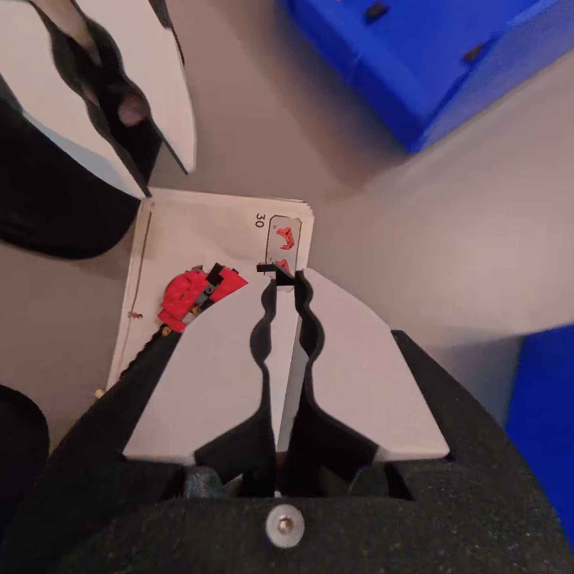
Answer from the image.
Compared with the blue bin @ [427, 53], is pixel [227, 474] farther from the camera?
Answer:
nope
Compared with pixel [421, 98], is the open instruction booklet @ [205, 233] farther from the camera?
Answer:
yep
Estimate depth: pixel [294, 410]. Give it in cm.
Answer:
22.4 cm
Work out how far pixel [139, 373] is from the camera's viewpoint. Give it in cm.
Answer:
8.1 cm
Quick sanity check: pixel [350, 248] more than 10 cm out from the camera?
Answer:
yep
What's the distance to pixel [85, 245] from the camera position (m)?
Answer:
0.241 m
